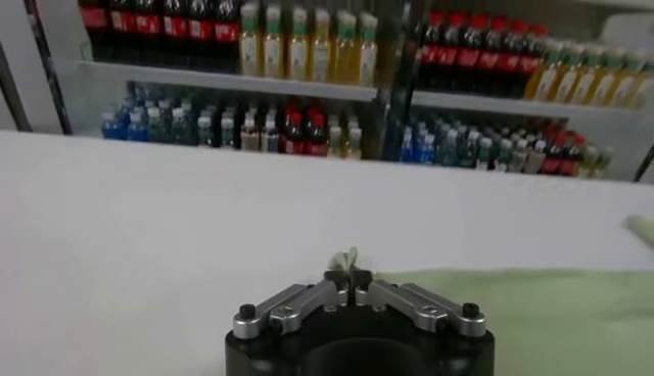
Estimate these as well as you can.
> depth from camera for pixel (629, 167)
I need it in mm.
Somewhere near 1290 millimeters.
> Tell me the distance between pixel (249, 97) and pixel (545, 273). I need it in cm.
119.4 centimeters or so.
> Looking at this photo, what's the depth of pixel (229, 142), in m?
Maybe 1.119 meters.
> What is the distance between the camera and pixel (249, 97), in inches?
50.5 inches or so.
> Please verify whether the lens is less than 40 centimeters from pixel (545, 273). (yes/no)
Yes.
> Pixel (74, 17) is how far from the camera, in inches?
Depth: 37.0 inches.
